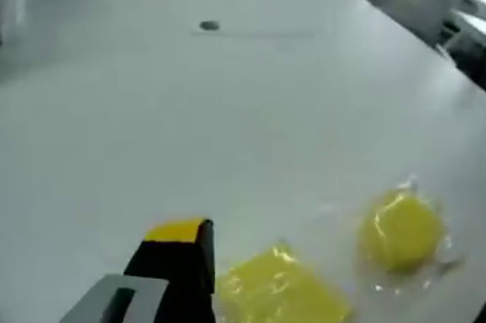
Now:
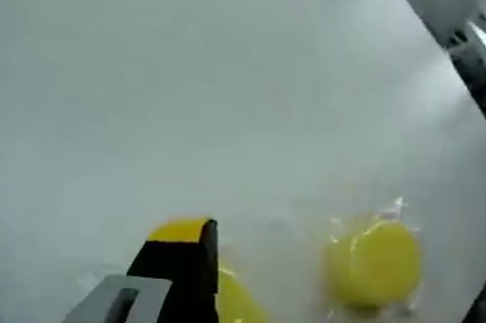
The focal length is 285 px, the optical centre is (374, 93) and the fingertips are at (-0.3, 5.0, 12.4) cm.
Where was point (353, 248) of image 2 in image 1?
[377, 222]
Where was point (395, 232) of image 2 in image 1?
[413, 202]
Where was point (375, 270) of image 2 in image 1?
[401, 235]
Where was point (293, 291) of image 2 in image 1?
[339, 264]
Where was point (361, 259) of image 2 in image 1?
[387, 229]
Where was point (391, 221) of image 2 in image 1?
[407, 194]
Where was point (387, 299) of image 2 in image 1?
[419, 258]
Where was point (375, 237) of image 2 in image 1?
[395, 209]
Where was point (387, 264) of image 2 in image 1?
[411, 229]
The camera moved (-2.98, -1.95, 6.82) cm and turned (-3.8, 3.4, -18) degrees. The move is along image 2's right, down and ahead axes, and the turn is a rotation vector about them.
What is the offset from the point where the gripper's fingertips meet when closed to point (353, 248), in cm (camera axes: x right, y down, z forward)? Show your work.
Match in image 1: (377, 222)
Lens distortion: too large to triangulate
Depth by eye ≈ 18.8 cm
Right of the camera ≈ -1.6 cm
Down from the camera ≈ 11.5 cm
Offset = (right, down, depth) - fingertips = (-1.6, 11.5, 18.8) - (-0.3, 5.0, 12.4) = (-1.3, 6.5, 6.4) cm
If I closed now, would that point be between the fingertips? no
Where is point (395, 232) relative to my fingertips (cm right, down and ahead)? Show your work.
Match in image 1: (413, 202)
Lens distortion: too large to triangulate
Depth by eye ≈ 21.9 cm
Right of the camera ≈ 1.7 cm
Down from the camera ≈ 11.7 cm
Offset = (right, down, depth) - fingertips = (1.7, 11.7, 21.9) - (-0.3, 5.0, 12.4) = (2.0, 6.7, 9.5) cm
If I closed now, would that point be between the fingertips? no
